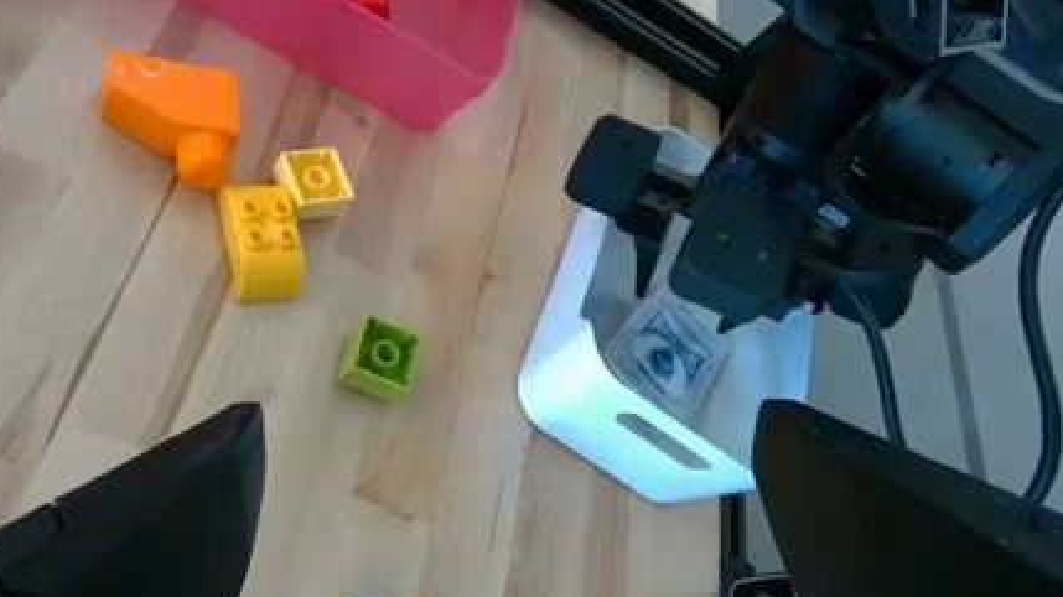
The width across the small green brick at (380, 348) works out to 1.4 inches.
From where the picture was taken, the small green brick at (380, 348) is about 15.7 inches away.
